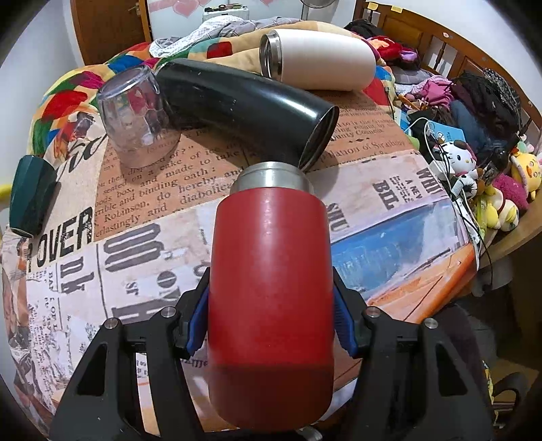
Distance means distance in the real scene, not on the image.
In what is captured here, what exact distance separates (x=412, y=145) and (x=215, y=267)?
10.12 inches

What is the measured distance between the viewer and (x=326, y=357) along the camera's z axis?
72mm

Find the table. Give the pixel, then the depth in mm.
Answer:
(142, 244), 137 mm

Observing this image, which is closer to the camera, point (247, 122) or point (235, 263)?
point (235, 263)

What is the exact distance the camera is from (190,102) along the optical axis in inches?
6.15

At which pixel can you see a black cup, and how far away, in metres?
(244,105), 0.133 metres

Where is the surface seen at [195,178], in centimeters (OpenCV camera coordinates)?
(-6.4, -3.4, 16.5)

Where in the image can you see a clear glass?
[135, 115]

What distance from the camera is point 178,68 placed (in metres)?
0.153

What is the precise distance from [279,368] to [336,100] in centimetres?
27.8

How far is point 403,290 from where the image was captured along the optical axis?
0.423 feet

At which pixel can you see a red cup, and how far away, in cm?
(271, 299), 7.3 cm

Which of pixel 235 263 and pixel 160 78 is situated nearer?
pixel 235 263

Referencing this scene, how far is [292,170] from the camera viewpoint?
0.335ft

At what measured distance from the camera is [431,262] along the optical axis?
139 millimetres

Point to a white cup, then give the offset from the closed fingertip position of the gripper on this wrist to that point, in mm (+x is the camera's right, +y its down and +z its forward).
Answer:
(318,64), offset (52, -205, 50)

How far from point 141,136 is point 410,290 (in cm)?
25.7

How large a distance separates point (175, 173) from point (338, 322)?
6.55 inches

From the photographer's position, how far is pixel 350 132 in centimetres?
20.1

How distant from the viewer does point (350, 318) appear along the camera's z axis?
2.90 inches

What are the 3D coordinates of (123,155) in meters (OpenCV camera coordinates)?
(-0.142, -0.060, 0.156)

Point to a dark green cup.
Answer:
(30,196)
